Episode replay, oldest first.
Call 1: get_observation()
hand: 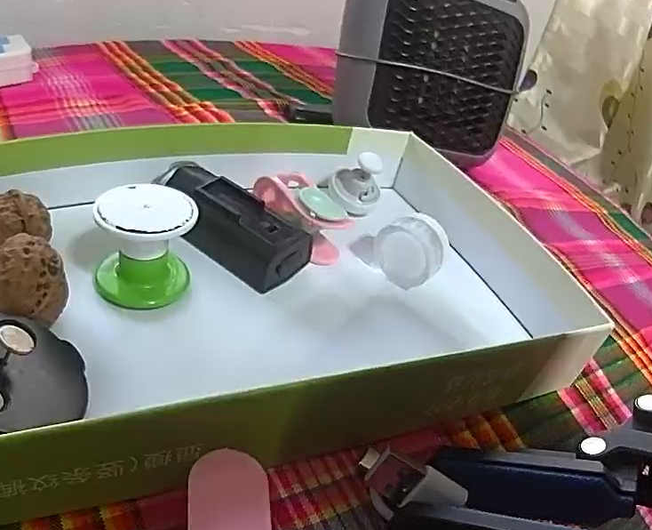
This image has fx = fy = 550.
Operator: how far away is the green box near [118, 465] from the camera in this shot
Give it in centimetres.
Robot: 11
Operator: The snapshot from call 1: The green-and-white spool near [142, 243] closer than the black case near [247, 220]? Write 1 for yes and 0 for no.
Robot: 1
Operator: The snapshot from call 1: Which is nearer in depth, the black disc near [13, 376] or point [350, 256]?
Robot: black disc near [13, 376]
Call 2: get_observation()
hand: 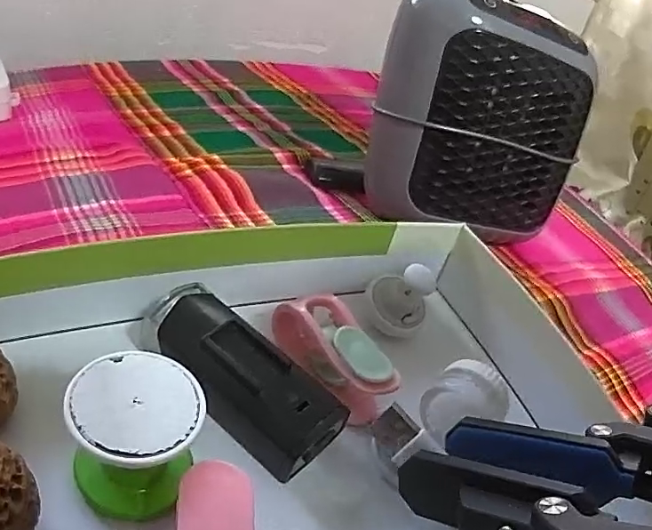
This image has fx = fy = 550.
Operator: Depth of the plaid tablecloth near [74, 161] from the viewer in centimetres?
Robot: 27
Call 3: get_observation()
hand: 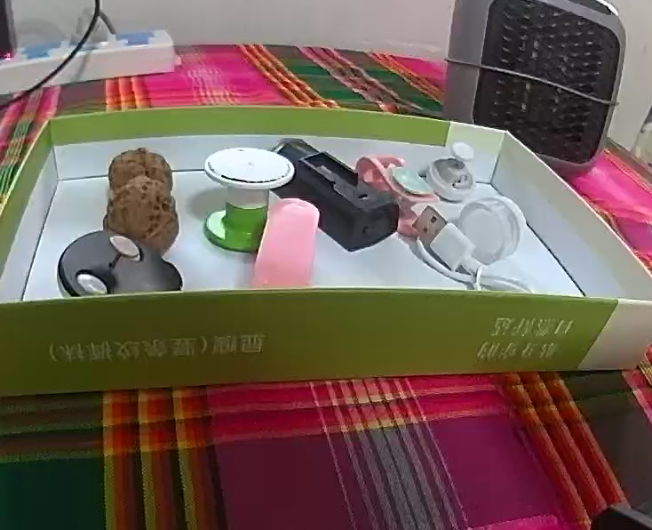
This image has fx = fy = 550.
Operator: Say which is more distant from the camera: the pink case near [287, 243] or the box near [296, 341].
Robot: pink case
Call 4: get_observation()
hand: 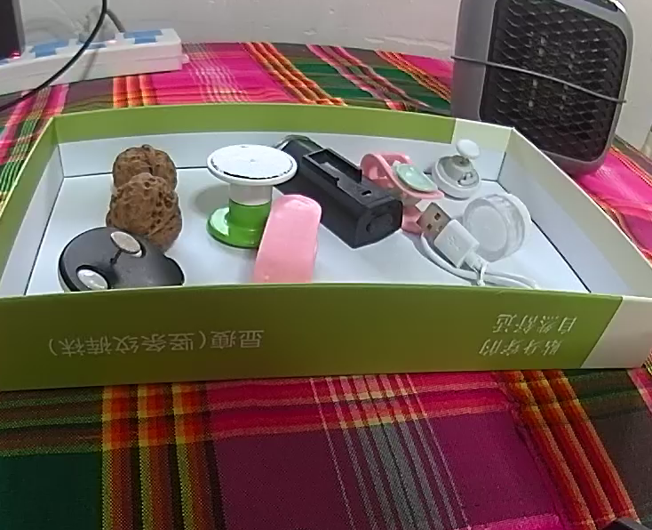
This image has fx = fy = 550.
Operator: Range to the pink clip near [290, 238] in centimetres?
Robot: 18
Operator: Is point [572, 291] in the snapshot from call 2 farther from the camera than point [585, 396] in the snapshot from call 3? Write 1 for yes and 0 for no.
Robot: 1
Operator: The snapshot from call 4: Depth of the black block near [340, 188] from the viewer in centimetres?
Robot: 23
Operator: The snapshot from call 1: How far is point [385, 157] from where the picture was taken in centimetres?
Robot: 28
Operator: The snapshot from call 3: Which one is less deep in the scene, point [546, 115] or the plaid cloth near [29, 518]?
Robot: plaid cloth near [29, 518]
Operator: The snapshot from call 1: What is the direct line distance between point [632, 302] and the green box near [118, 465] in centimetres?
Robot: 30
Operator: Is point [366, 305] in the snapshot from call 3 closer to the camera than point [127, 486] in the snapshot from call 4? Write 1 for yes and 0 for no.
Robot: 0
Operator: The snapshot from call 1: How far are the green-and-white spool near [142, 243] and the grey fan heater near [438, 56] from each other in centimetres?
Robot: 22
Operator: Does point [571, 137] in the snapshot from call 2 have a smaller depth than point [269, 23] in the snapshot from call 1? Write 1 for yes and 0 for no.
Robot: 1
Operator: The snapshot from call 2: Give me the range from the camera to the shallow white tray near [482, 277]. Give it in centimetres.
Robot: 22
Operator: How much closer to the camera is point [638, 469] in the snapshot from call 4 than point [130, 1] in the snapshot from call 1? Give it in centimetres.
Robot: 34
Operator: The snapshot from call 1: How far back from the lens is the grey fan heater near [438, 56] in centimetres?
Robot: 30
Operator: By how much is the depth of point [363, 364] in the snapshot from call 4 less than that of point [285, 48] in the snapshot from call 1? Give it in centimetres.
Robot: 40
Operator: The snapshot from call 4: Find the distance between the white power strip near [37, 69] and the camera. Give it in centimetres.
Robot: 38
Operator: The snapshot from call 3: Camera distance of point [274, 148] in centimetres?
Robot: 25
